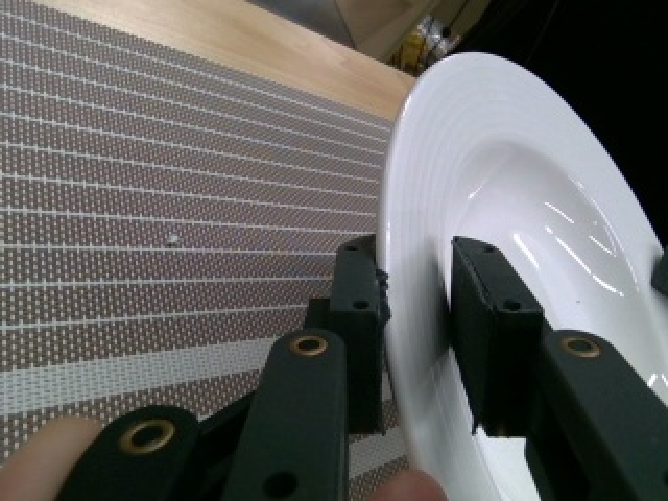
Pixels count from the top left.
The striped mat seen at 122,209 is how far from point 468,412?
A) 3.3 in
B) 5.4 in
B)
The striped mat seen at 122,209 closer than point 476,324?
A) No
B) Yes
A)
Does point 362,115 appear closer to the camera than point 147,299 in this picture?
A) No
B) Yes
A)
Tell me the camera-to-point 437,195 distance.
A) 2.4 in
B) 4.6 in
B)
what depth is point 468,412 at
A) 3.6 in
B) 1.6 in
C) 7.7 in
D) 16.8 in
A)
